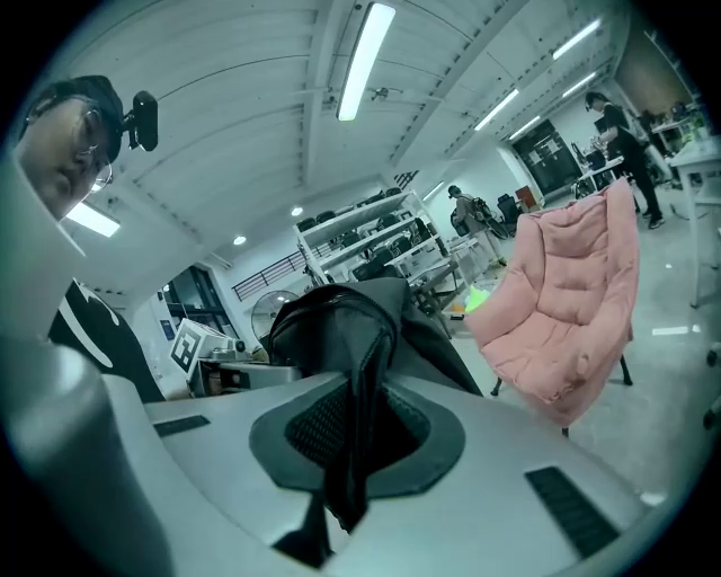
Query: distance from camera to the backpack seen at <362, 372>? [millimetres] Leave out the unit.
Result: 95
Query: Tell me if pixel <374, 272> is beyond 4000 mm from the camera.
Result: Nope.
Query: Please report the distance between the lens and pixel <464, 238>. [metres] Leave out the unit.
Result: 2.759
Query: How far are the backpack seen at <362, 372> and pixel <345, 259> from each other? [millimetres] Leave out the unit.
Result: 2504
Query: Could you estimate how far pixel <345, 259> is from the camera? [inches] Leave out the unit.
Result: 99.9
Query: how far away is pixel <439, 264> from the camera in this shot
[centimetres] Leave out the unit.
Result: 267.2
